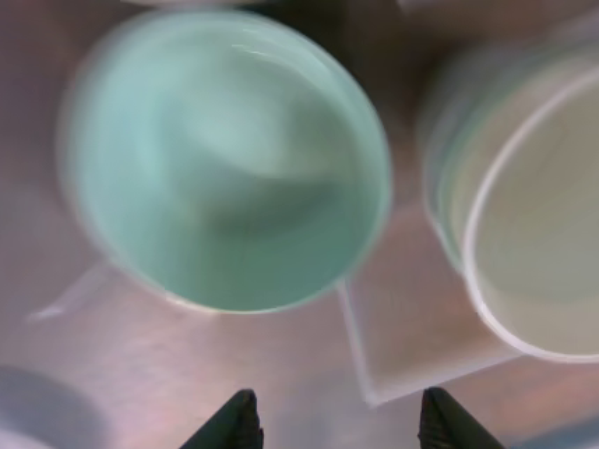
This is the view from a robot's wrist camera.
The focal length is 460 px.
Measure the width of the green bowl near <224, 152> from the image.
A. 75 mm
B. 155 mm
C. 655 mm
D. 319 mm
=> B
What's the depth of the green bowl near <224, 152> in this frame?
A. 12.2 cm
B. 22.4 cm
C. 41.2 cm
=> B
